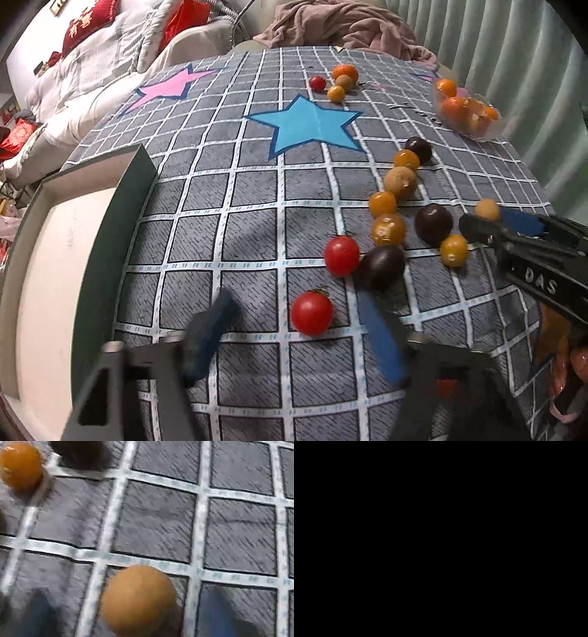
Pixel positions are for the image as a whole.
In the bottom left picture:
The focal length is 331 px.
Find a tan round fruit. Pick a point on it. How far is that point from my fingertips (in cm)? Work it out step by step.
Where the fingertips would meet: at (128, 603), depth ≈ 12.9 cm
Tan round fruit: at (138, 602), depth ≈ 10.4 cm
Ahead = object depth − fingertip depth = 10.4 − 12.9 = -2.5 cm
Right of the fingertips ≈ 0.3 cm
Down from the fingertips ≈ -0.8 cm
Total distance = √(ahead² + right² + down²) = √((-2.5)² + 0.3² + (-0.8)²) = 2.6 cm
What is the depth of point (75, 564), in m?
0.134
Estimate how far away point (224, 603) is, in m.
0.105
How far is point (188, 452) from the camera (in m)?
0.166
